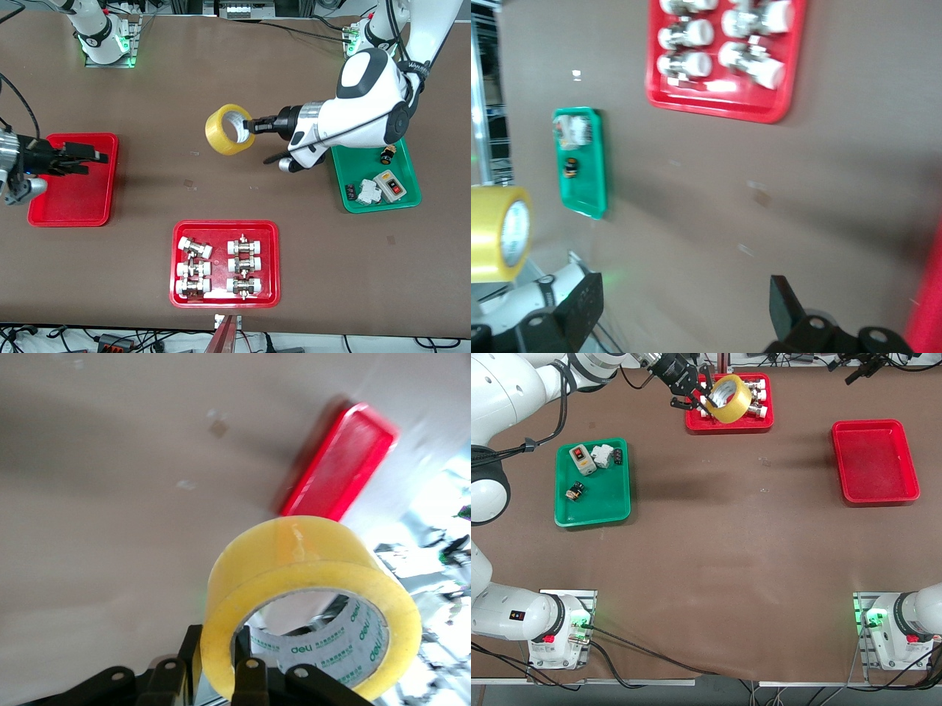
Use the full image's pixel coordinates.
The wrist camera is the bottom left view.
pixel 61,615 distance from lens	55.8 centimeters
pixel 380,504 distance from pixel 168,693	114.0 centimeters
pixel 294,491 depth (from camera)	71.9 centimeters
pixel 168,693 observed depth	9.3 centimeters
